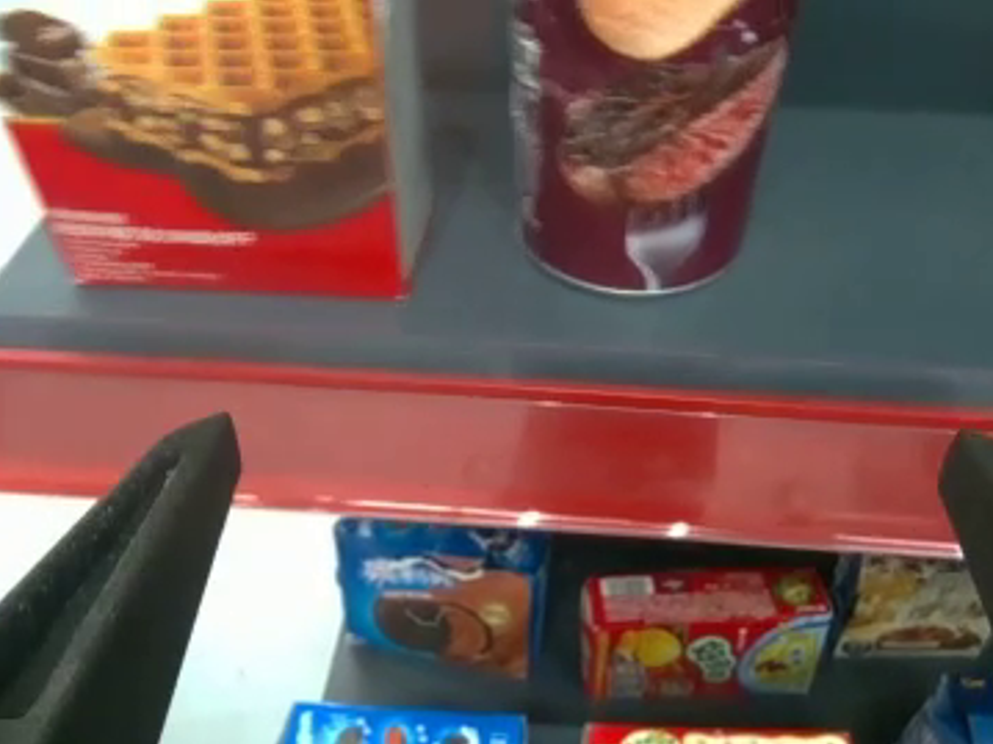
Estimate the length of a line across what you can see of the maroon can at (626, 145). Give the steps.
Real span ≈ 5.9 cm
Endpoints: (518, 145), (762, 145)
Span in pixels = 762 − 518 = 244 px
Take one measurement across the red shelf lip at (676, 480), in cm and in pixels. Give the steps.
Real span ≈ 3.8 cm
Endpoints: (673, 535), (683, 391)
Span in pixels = √((683 − 673)² + (535 − 391)²) = 144 px
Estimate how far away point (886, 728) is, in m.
0.56
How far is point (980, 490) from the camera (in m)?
0.12
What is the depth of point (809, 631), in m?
0.53
